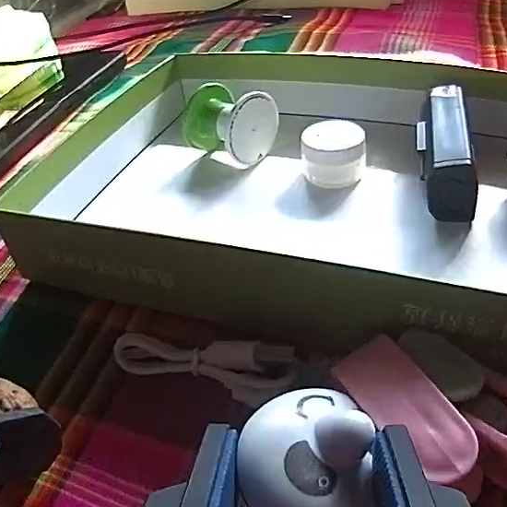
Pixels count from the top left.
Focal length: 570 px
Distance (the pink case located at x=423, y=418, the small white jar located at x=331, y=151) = 126 mm
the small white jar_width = 26 mm
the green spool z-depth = 227 mm
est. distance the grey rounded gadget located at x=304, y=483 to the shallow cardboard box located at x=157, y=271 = 88 mm
